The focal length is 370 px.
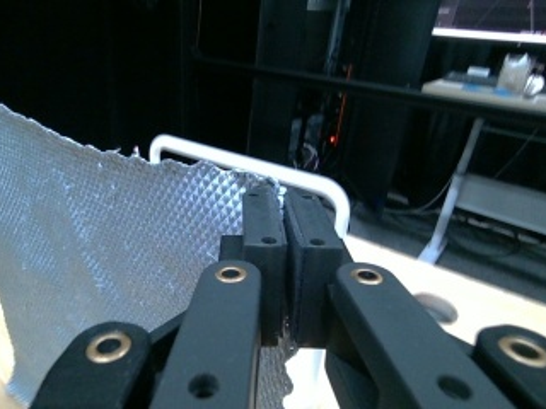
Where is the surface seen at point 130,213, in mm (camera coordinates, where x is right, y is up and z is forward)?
(-60, -4, 151)

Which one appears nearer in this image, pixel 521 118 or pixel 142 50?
pixel 521 118

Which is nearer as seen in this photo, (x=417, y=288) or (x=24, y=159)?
(x=24, y=159)

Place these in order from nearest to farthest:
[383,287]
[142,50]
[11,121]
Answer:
[383,287] < [11,121] < [142,50]

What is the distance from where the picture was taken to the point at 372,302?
63 millimetres

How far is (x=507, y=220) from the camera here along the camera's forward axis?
1.50 metres

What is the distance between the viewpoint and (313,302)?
0.08m

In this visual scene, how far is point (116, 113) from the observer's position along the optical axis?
4.428 ft

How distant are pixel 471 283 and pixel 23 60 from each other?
1249 millimetres

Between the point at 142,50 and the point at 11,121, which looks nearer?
the point at 11,121

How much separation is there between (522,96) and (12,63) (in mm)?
1462

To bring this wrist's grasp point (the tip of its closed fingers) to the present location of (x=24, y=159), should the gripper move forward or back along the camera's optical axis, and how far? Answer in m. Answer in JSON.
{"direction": "forward", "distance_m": 0.061}

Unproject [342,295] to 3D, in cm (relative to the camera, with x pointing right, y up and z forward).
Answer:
(1.2, -1.6, 6.7)

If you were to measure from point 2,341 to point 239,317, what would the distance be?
0.39 metres

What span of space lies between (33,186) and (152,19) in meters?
1.38

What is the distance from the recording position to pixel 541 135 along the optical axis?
1590mm

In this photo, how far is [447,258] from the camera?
1676 mm

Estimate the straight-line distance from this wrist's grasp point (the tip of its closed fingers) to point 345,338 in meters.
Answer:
0.05

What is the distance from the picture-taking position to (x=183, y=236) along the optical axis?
0.386 ft

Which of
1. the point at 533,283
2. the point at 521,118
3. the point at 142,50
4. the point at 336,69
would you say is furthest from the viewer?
the point at 336,69

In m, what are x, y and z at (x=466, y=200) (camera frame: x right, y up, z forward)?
(0.780, 0.017, 1.555)

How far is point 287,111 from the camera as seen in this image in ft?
5.23

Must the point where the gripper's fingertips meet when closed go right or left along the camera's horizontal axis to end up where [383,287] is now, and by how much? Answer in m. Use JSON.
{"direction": "right", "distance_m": 0.019}

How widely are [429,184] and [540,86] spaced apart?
0.88 meters

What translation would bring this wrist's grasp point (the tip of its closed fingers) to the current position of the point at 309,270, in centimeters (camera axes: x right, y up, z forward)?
(0.6, -0.7, -3.8)

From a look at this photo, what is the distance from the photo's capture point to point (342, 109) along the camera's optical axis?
204.4 cm

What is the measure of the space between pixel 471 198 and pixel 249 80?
1.05 m
